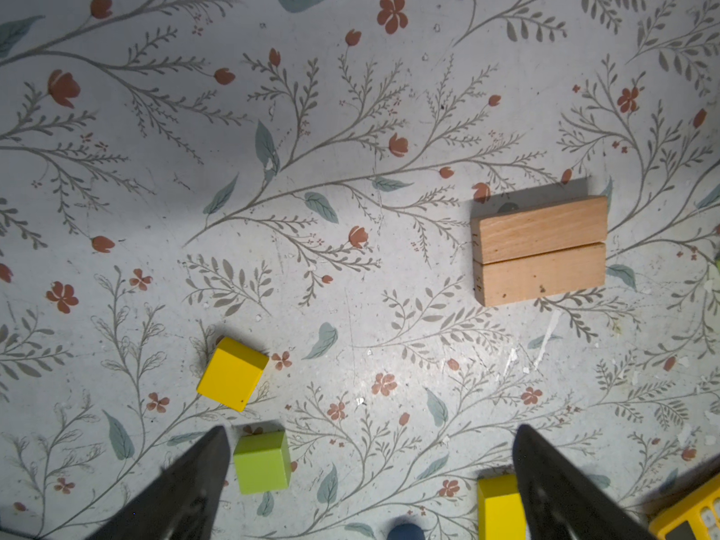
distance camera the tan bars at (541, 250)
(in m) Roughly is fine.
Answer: 0.17 m
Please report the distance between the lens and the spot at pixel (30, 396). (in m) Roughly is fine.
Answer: 0.20 m
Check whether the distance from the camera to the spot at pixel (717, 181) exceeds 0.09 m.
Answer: yes
